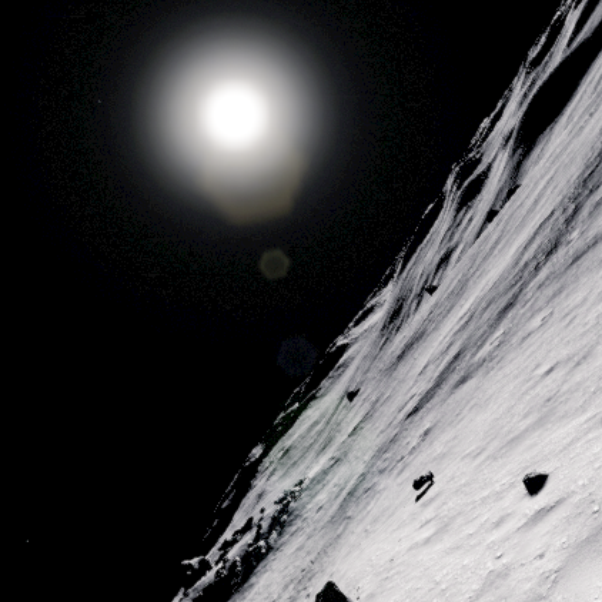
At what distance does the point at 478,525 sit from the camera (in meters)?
6.17

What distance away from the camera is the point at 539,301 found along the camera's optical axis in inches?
615

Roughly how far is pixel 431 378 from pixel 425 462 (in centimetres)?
1167

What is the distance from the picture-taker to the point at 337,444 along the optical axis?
48.1 m

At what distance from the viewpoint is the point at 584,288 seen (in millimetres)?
12418

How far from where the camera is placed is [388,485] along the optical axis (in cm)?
1650

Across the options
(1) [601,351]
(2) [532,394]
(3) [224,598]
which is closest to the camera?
(1) [601,351]

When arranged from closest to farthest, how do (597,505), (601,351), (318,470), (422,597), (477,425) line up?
1. (597,505)
2. (422,597)
3. (601,351)
4. (477,425)
5. (318,470)

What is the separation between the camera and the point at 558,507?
15.3 feet

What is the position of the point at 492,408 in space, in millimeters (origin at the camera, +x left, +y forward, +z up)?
(-4794, 11583, -2706)

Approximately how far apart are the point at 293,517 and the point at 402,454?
2244 centimetres

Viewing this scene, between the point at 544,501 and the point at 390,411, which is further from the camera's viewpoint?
the point at 390,411

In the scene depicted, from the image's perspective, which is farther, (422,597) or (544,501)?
(422,597)

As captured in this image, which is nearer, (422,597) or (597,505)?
(597,505)

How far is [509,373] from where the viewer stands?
41.7 ft

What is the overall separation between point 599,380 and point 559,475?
2.91 metres

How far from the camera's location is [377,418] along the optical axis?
112ft

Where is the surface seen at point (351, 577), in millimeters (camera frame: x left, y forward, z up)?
(-1023, 9231, -5589)

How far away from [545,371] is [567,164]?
21779mm

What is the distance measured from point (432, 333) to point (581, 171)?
1639cm

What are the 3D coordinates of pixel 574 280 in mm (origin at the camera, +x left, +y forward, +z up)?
(-8115, 13889, 599)

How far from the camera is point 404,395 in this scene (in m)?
29.5

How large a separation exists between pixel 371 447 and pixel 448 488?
1966 centimetres
